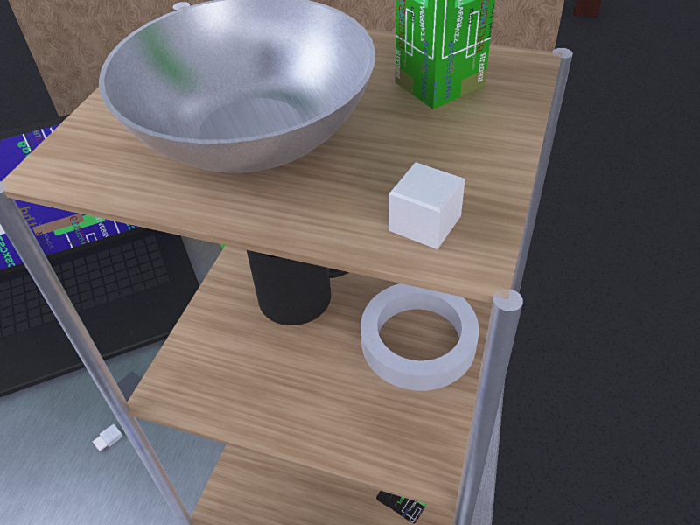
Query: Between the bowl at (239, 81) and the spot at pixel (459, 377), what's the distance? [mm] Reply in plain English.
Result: Around 315 mm.
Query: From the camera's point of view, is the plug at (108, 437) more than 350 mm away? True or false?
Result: True.
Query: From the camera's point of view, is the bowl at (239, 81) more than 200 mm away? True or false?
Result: True.
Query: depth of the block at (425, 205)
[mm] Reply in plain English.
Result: Roughly 325 mm.
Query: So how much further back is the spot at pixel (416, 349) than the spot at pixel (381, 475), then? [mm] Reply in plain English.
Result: It's 81 mm deeper.
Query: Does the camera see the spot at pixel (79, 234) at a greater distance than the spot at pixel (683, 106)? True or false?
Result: False.
